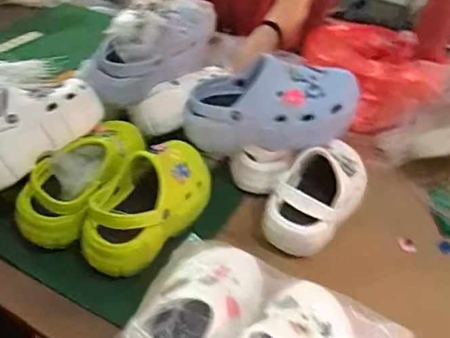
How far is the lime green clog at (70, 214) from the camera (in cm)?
70.7
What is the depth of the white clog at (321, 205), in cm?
72.4
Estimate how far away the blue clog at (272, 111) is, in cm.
74.0
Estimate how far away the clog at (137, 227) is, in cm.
68.4
